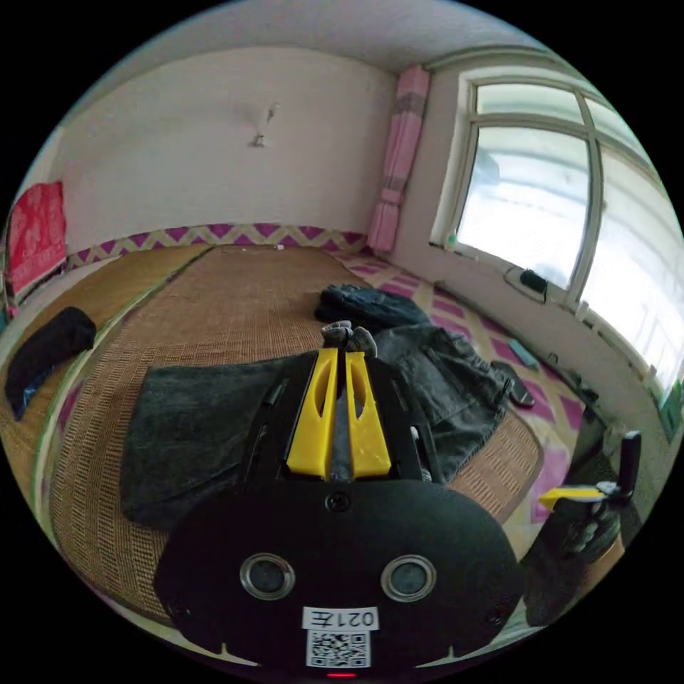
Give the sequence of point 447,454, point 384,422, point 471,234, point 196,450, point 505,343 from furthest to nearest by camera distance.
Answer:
point 471,234 > point 505,343 > point 447,454 > point 196,450 > point 384,422

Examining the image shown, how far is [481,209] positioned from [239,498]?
5.467 ft

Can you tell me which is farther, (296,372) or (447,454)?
(447,454)

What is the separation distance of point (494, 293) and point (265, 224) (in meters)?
1.786

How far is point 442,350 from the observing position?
46.1 centimetres

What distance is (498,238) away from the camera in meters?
0.943

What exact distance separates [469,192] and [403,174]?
0.573 m

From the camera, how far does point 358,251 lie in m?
1.870

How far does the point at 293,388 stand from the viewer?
0.296 ft

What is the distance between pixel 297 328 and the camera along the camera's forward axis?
497 mm

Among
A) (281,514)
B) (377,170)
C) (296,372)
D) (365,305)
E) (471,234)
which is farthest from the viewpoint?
(377,170)

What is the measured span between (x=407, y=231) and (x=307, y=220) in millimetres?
871

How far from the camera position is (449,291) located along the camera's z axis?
1.165 metres

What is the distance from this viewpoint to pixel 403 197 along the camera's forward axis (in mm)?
1395

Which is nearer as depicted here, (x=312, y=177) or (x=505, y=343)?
(x=505, y=343)

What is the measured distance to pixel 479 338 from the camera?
69.8 cm

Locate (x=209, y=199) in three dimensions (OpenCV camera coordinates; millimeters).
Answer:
(-1113, -1218, 1142)

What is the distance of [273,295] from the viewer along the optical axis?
0.647 meters

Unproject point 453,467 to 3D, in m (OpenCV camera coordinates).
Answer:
(0.159, 0.176, 0.241)

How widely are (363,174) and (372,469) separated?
6.888 feet

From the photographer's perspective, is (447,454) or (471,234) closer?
(447,454)

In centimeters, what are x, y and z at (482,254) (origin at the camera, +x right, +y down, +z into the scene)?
(86.3, -59.0, 101.5)

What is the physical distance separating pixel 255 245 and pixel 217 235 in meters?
0.364
